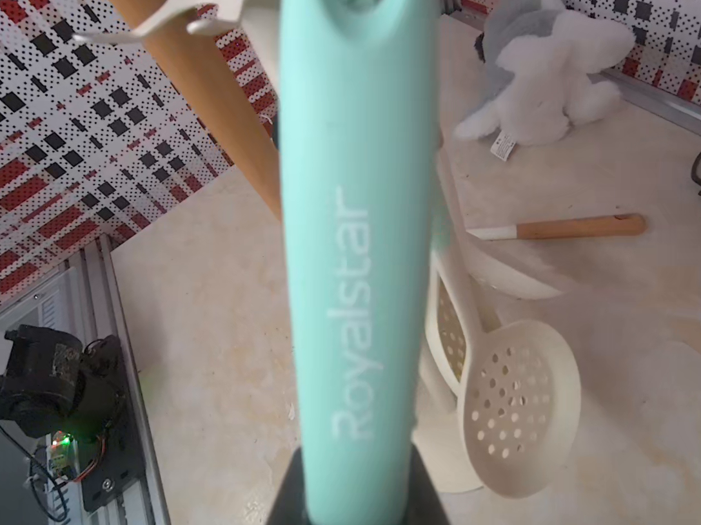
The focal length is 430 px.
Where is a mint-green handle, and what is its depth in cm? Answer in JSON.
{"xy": [357, 56], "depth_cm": 5.2}
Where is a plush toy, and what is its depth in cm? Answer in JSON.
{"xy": [542, 45], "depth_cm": 48.7}
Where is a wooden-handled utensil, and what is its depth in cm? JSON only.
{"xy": [624, 222], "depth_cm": 45.7}
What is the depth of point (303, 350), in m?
0.07
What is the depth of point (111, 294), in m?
0.67
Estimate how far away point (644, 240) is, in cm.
45.6
